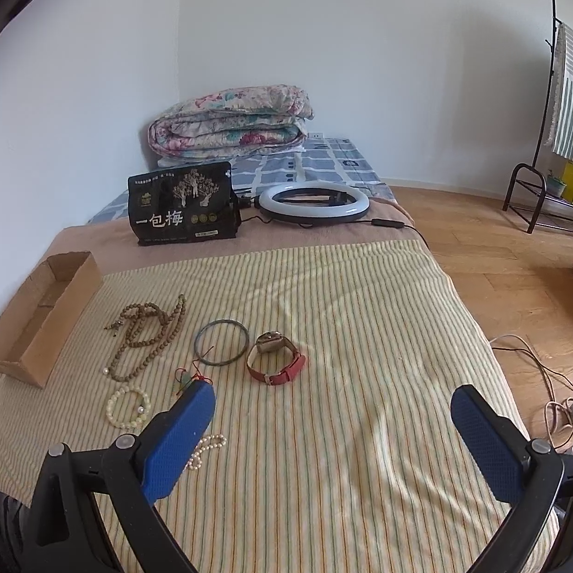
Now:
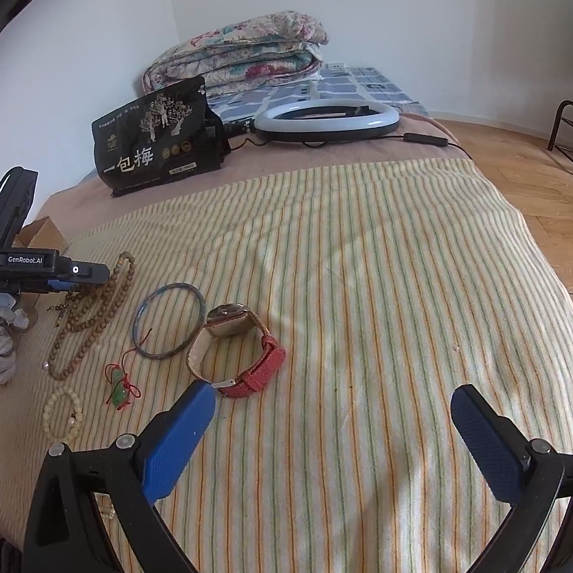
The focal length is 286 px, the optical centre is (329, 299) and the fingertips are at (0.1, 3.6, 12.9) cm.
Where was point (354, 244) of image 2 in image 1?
[339, 301]
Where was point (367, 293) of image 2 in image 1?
[348, 330]
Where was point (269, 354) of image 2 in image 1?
[298, 358]
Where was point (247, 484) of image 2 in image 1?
[287, 430]
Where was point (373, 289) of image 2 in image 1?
[352, 327]
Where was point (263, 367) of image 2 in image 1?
[295, 365]
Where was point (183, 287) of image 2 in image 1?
[229, 322]
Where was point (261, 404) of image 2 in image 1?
[292, 386]
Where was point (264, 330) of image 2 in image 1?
[293, 346]
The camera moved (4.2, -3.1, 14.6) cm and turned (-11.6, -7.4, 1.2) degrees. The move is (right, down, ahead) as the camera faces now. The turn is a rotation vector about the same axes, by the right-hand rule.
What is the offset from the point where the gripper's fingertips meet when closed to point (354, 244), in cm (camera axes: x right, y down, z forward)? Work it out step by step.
Match in image 1: (339, 301)
Lens distortion: small
Without the rotation = (339, 301) rotated by (11.6, 7.4, -1.2) degrees = (376, 241)
Shift in x = 376 - 354 = 22 px
Pixels from centre = 376 - 329 = 47 px
Depth = (focal length * move right - pixels from centre * move ahead) / shift = (286 * 4.2 - 47 * 14.6) / 22 = (1201.2 - 686.2) / 22 = 515 / 22 = 23.4 cm
Right of the camera = (x - centre x) * depth / focal length = (354 - 329) * 23.4 / 286 = 2.0 cm
Down from the camera = (y - centre y) * depth / focal length = (244 - 299) * 23.4 / 286 = -4.5 cm
From the fingertips = (right, down, depth) - fingertips = (2.0, -4.5, 23.4) - (0.1, 3.6, 12.9) = (1.9, -8.1, 10.5) cm
Between the fingers? no
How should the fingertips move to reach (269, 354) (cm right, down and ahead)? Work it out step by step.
Match in image 1: (298, 358)
Lens distortion: small
Without the rotation = (298, 358) rotated by (11.6, 7.4, -1.2) degrees = (336, 299)
Shift in x = 336 - 269 = 67 px
Pixels from centre = 336 - 329 = 7 px
Depth = (focal length * move right - pixels from centre * move ahead) / shift = (286 * 4.2 - 7 * 14.6) / 67 = (1201.2 - 102.2) / 67 = 1099 / 67 = 16.4 cm
Right of the camera: about -3.6 cm
Down from the camera: about 3.2 cm
From the fingertips = (right, down, depth) - fingertips = (-3.6, 3.2, 16.4) - (0.1, 3.6, 12.9) = (-3.7, -0.4, 3.5) cm
Between the fingers? no
